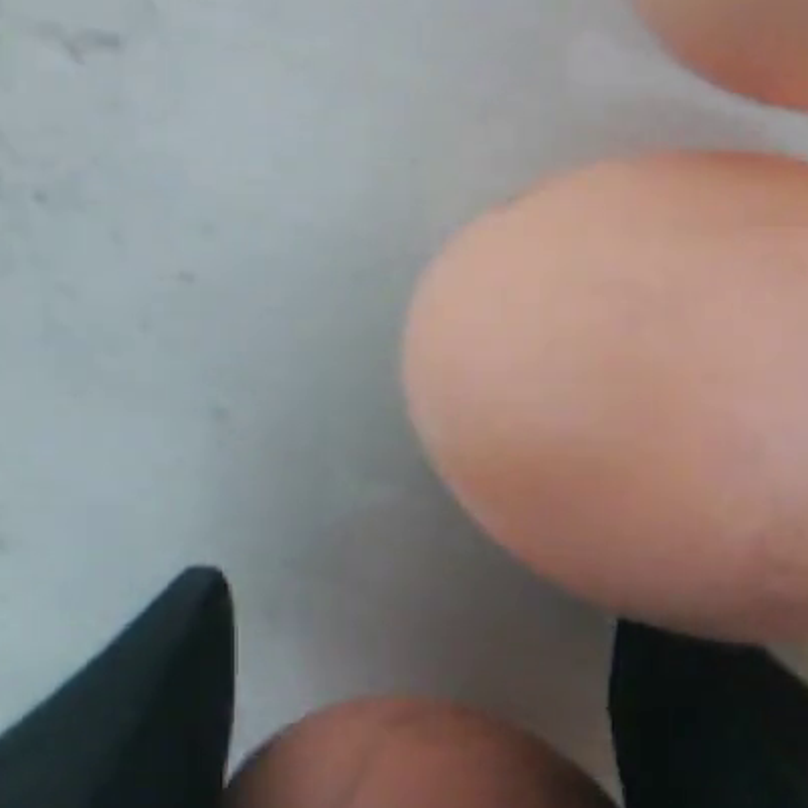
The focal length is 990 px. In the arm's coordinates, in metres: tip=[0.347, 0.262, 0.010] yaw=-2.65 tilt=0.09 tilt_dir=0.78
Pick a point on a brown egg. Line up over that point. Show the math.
Brown egg: at (411, 800)
Going straight down, the gripper lands at: (435, 639)
Error right in the image ≈ 0.001 m
Error up in the image ≈ 0.004 m
Image right, in the arm's axes = (cos(yaw), sin(yaw)) = (cos(-2.65), sin(-2.65)) = (-0.882, -0.472)
Image up, in the arm's axes = (-sin(yaw), cos(yaw)) = (0.472, -0.882)
Move = error right * image right + error up * image up = 0.001 * (-0.882, -0.472) + 0.004 * (0.472, -0.882) = (0.001, -0.004) m
New position = tip + move = (0.347, 0.262) + (0.001, -0.004) = (0.348, 0.258) m
Distance to move = sqrt(0.001^2 + (-0.004)^2) = 0.004 m
Already lined up (within 0.02 m)? 0.004 < 0.02, so yes
